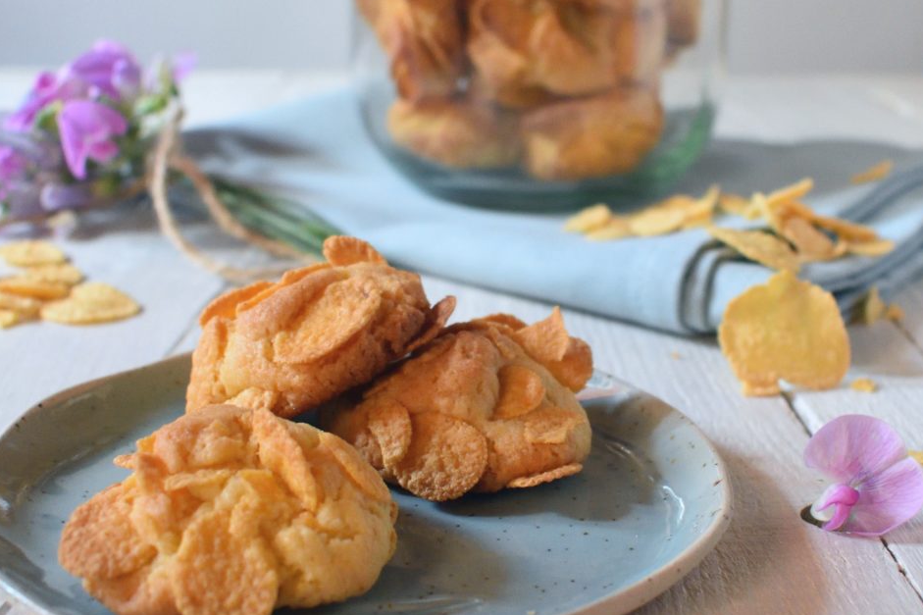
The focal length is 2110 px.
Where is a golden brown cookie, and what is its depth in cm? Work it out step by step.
Pixel: (231, 526)
Edges: (59, 554), (392, 502)
Apparent size = √((392 − 59)² + (554 − 502)²) = 337 px
Physical size ≈ 6.5 cm
Depth = focal length × physical size ÷ apparent size = 2110 × 6.5 ÷ 337 = 40.7 cm
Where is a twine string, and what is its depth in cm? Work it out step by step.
Pixel: (210, 202)
Edges: (154, 143), (256, 276)
Apparent size = √((256 − 154)² + (276 − 143)²) = 168 px
Physical size ≈ 4.9 cm
Depth = focal length × physical size ÷ apparent size = 2110 × 4.9 ÷ 168 = 61.5 cm
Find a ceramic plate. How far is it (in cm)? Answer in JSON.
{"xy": [434, 569], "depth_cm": 41.9}
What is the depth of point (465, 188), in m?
0.632
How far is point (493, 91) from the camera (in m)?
0.606
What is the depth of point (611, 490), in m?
0.446
